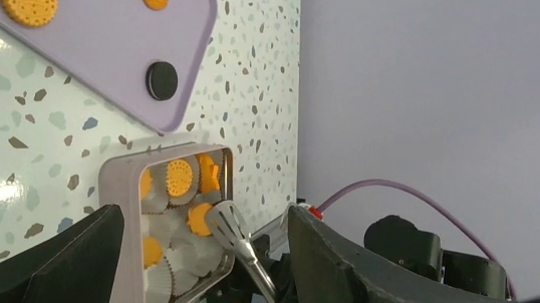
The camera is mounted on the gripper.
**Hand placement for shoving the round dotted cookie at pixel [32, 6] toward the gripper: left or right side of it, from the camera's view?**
Left.

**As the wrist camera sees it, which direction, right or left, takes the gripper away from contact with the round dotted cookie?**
Right.

